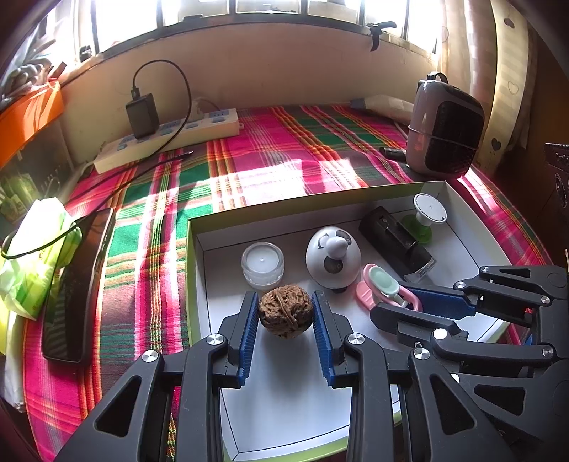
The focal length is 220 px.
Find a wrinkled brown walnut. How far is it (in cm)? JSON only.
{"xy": [285, 308], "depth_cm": 10.4}
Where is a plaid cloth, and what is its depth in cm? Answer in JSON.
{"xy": [295, 151], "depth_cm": 26.2}
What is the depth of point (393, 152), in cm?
26.5
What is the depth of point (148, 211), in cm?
19.1
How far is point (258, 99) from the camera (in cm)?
38.0
